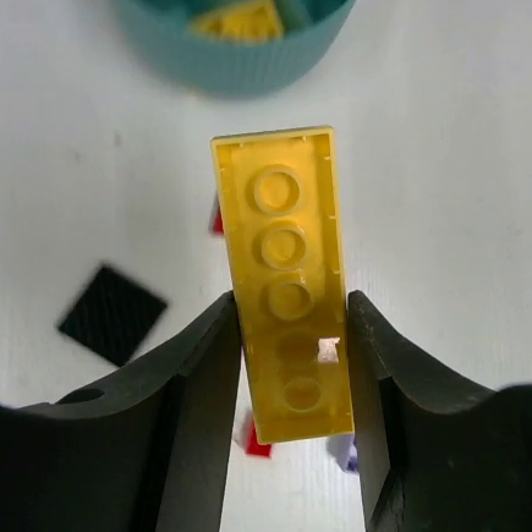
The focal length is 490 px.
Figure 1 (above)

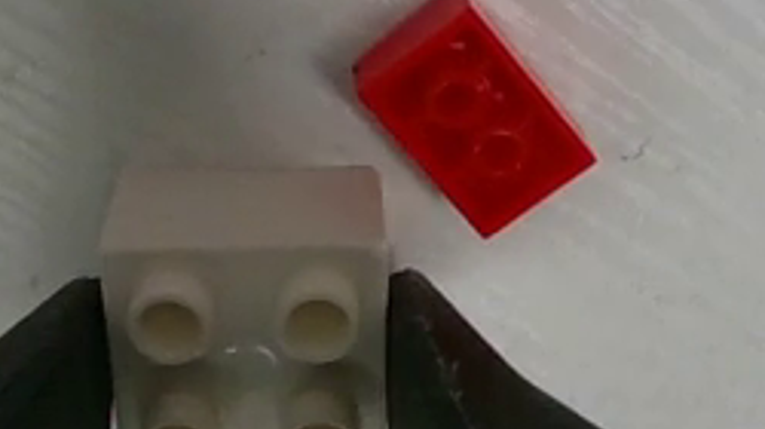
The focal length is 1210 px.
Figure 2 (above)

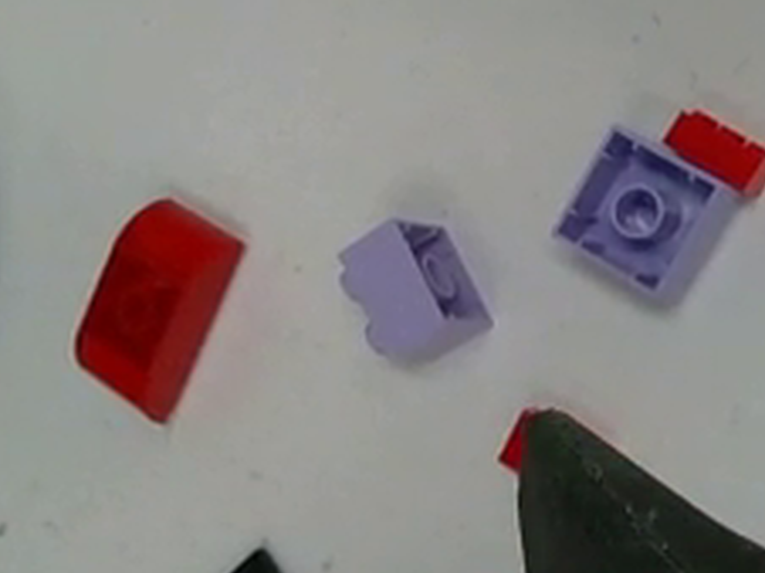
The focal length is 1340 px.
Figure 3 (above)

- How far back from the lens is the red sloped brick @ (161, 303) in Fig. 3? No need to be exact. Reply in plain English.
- Depth: 16 inches.
